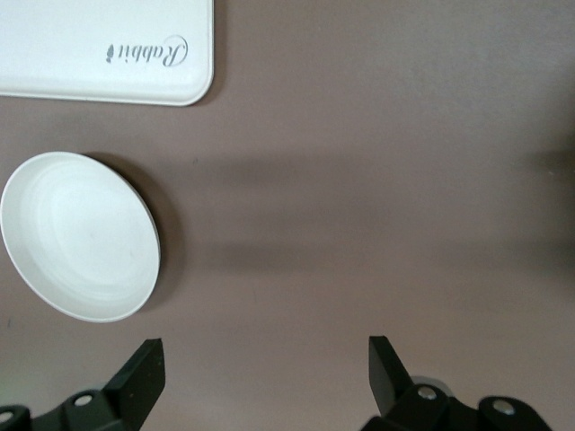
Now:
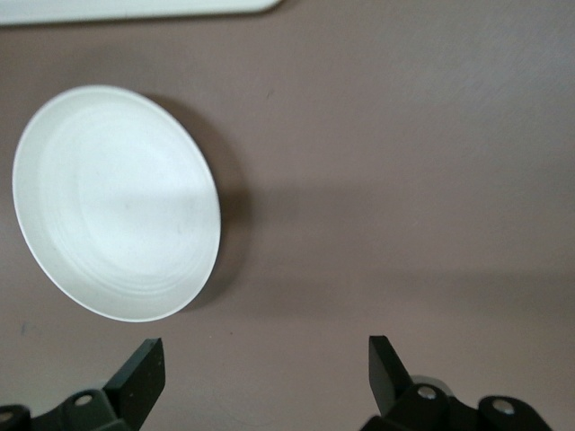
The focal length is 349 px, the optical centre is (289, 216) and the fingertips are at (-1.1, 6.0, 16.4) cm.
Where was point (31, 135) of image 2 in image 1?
[13, 182]
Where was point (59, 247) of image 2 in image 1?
[38, 262]
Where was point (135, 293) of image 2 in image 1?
[100, 298]
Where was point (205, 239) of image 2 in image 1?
[151, 261]
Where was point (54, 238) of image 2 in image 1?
[33, 255]
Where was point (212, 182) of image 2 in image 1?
[152, 220]
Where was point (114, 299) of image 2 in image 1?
[83, 303]
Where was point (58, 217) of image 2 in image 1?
[37, 240]
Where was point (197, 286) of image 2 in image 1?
[146, 294]
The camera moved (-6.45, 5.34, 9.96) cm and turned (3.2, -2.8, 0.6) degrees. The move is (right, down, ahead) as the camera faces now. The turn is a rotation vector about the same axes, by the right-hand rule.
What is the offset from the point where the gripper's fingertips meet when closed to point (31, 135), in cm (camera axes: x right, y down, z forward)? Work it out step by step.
In image 1: (13, 182)
Lens distortion: small
Without the rotation = (13, 182) rotated by (-3.2, 2.8, -0.6) degrees = (40, 205)
Parallax in y = 205 - 135 = 70 px
Pixels from centre = 205 - 216 = -11 px
Depth = (focal length × move down - pixels from centre × move ahead) / parallax = (349 × 5.34 - (-11) × 9.96) / 70 = (1863.66 - (-109.56)) / 70 = 1973.22 / 70 = 28.2 cm
Right of the camera ≈ -21.2 cm
Down from the camera ≈ -6.7 cm
From the fingertips = (right, down, depth) - fingertips = (-21.2, -6.7, 28.2) - (-1.1, 6.0, 16.4) = (-20.1, -12.7, 11.8) cm
If I closed now, would that point be between the fingertips? no
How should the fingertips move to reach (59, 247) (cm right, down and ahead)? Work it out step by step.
In image 1: (38, 262)
Lens distortion: small
Without the rotation = (38, 262) rotated by (-3.2, 2.8, -0.6) degrees = (62, 283)
Parallax in y = 283 - 247 = 36 px
Pixels from centre = 283 - 216 = 67 px
Depth = (focal length × move down - pixels from centre × move ahead) / parallax = (349 × 5.34 - 67 × 9.96) / 36 = (1863.66 - 667.32) / 36 = 1196.34 / 36 = 33.2 cm
Right of the camera ≈ -22.2 cm
Down from the camera ≈ 2.9 cm
From the fingertips = (right, down, depth) - fingertips = (-22.2, 2.9, 33.2) - (-1.1, 6.0, 16.4) = (-21.1, -3.1, 16.8) cm
If I closed now, would that point be between the fingertips? no
